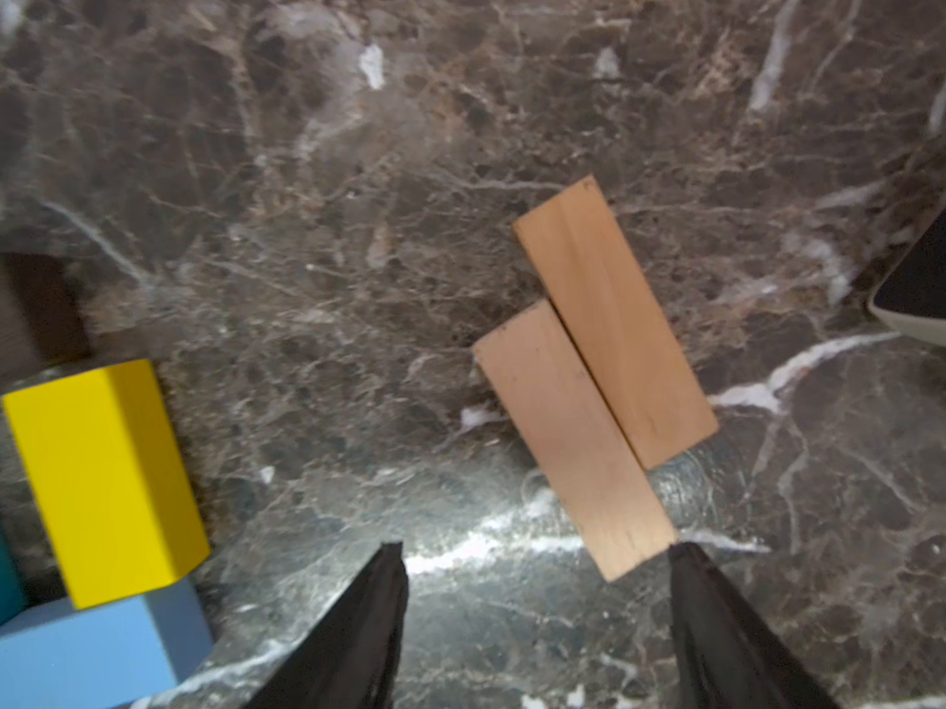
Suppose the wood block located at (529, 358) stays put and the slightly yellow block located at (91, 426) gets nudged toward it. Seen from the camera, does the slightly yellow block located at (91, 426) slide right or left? right
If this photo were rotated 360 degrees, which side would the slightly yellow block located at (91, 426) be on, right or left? left
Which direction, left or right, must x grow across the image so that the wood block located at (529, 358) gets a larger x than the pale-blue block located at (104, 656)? right
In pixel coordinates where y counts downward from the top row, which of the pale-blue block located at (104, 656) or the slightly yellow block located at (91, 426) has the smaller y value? the slightly yellow block
